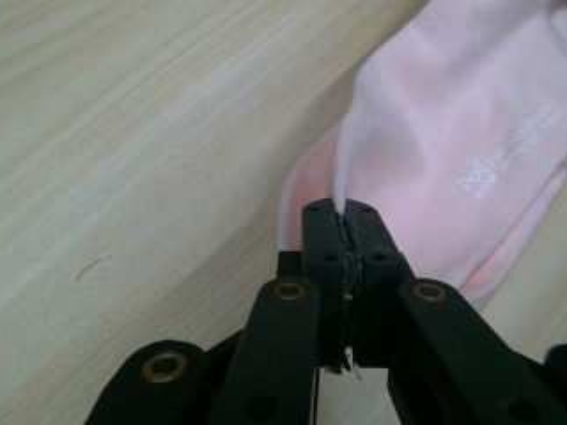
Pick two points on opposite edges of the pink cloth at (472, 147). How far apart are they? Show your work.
Actual span ≈ 8.8 cm
Edges: (369, 59), (544, 210)
Span in the image = √((544 − 369)² + (210 − 59)²) = 231 px
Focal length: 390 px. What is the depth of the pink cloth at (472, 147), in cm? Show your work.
Depth = focal length × actual span / span in the image = 390 × 8.8 / 231 = 14.9 cm
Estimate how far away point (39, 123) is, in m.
0.134
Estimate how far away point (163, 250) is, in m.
0.129
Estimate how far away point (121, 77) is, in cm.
14.3
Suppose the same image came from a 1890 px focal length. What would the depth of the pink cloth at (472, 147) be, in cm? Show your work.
Depth = focal length × actual span / span in the image = 1890 × 8.8 / 231 = 72.0 cm
